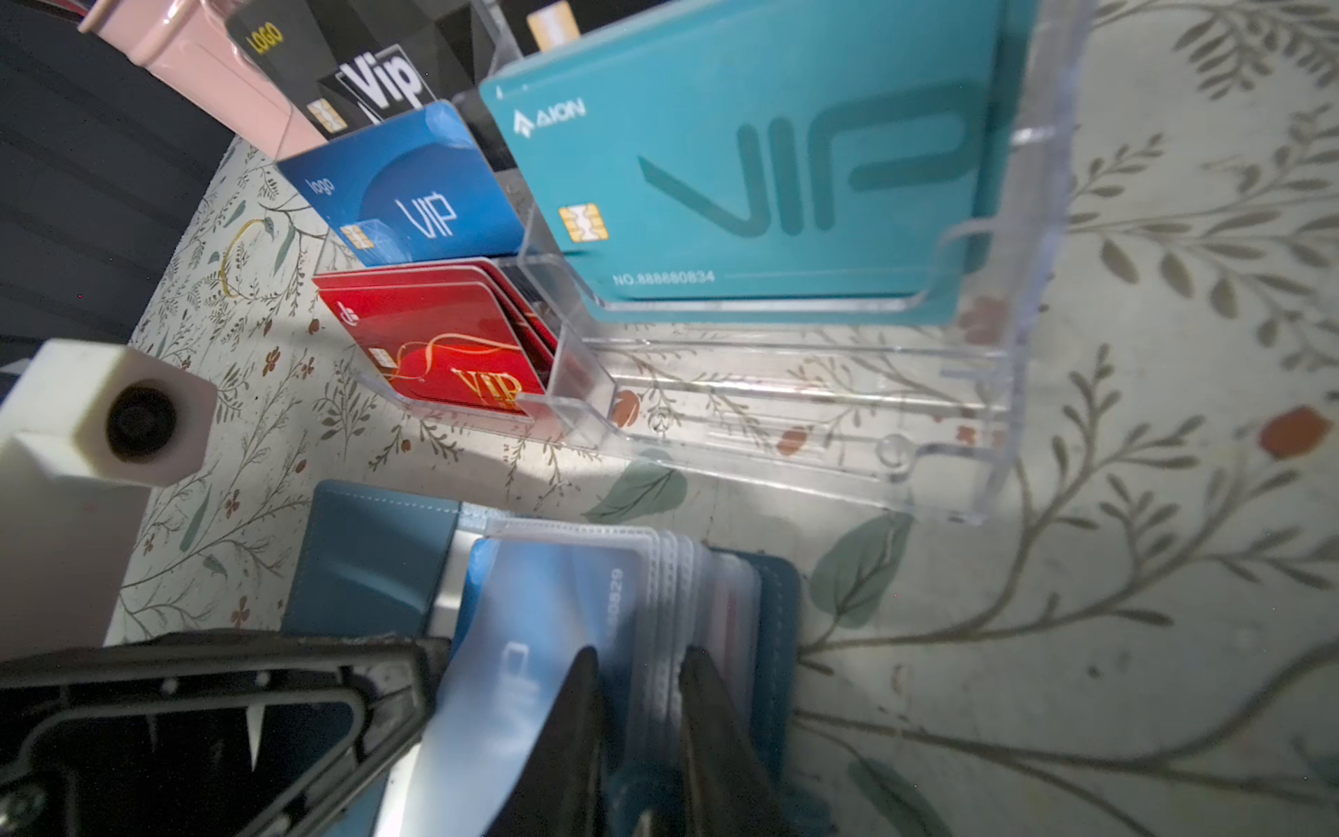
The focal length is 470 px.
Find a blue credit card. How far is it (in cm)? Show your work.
Pixel: (746, 146)
Endpoints: (512, 150), (982, 150)
Span in pixels = 982 - 512 = 470 px
Real span ~ 8.6 cm
Distance = focal length * real span / span in pixels = 470 * 8.6 / 470 = 8.6 cm
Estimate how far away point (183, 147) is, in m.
0.481
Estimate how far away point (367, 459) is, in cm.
20.4
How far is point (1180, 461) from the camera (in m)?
0.087
